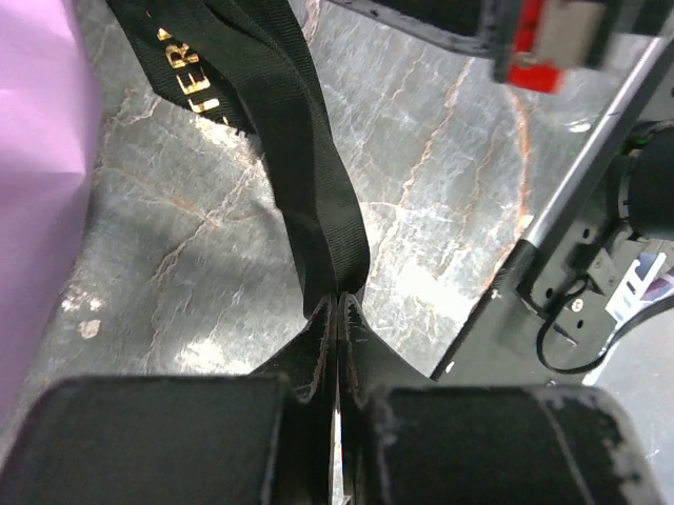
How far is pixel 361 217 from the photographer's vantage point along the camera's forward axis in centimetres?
17.2

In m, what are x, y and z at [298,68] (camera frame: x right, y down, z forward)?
(-0.016, -0.068, 0.149)

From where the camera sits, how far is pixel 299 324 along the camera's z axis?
17.6 cm

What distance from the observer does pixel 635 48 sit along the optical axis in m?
0.23

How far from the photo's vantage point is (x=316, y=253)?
16.3cm

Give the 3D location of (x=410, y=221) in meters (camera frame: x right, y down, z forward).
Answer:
(0.031, -0.015, 0.190)

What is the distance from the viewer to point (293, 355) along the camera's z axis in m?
0.09

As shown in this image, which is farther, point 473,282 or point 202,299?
point 473,282

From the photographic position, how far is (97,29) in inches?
4.90

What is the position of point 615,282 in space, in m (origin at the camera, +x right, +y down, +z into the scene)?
(0.168, 0.017, 0.252)

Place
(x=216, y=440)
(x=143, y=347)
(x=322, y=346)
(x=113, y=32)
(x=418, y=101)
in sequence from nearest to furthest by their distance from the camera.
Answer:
(x=216, y=440) → (x=322, y=346) → (x=113, y=32) → (x=143, y=347) → (x=418, y=101)

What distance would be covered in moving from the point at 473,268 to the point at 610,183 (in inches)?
3.79

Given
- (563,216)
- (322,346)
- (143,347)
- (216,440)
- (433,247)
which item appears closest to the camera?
(216,440)

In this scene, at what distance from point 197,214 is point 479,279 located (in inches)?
5.70

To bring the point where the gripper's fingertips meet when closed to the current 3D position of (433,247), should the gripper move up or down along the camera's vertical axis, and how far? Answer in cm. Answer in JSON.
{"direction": "up", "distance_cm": 2.2}

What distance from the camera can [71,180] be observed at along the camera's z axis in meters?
0.09

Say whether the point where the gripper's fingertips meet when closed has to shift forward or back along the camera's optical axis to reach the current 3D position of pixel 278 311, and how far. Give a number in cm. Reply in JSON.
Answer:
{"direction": "forward", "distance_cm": 2.2}

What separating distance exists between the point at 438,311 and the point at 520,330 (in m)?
0.06

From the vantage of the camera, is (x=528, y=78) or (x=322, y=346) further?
(x=322, y=346)

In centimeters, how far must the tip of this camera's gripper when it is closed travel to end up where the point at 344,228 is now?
3.3

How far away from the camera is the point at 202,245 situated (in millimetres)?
152

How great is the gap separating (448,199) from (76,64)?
15.3 cm

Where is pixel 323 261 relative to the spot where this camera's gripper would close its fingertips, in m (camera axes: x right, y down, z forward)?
(-0.006, -0.016, 0.013)

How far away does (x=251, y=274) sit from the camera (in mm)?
162

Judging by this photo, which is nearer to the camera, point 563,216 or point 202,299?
point 202,299

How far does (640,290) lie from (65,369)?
33.7 cm

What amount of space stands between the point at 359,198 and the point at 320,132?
0.111ft
